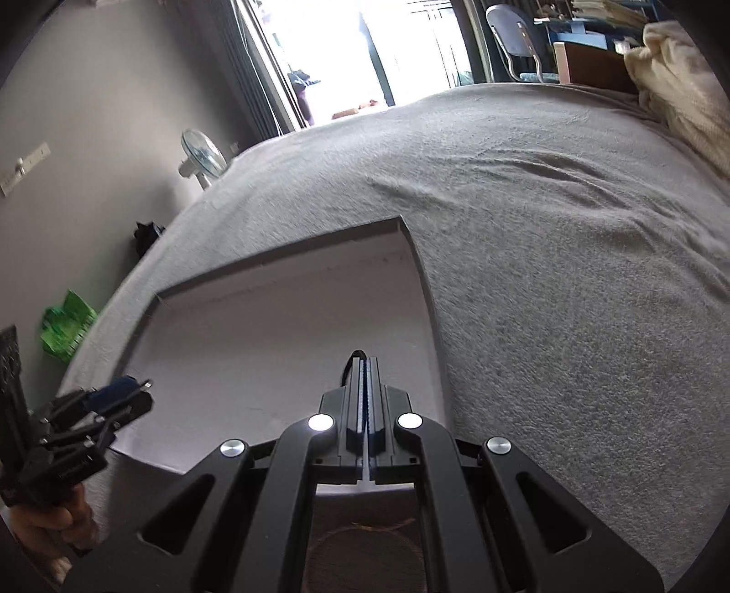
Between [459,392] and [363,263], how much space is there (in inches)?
5.44

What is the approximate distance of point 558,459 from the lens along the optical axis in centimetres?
9.6

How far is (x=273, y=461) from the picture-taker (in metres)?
0.06

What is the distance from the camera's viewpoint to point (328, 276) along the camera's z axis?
9.60 inches

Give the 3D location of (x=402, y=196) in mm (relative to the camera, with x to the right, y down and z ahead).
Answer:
(47, -120, 310)

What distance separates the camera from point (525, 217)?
217 mm

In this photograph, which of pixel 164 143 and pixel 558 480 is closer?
pixel 558 480

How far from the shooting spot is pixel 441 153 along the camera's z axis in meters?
0.36

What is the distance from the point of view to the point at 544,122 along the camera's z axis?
386mm

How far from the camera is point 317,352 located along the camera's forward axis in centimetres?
19.2

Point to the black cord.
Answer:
(359, 353)

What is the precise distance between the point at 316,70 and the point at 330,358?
2.96 meters

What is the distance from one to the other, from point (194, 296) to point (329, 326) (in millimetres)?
178

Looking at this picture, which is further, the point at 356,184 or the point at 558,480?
the point at 356,184

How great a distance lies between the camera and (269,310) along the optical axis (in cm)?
23.8

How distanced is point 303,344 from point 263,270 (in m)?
0.10

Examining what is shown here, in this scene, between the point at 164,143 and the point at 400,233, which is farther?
the point at 164,143

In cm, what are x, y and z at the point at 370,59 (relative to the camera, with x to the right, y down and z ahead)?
(7.7, -200.3, 170.7)

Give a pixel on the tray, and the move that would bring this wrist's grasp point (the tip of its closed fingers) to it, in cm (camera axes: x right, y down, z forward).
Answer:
(274, 329), offset (-7.2, -1.2, 9.2)
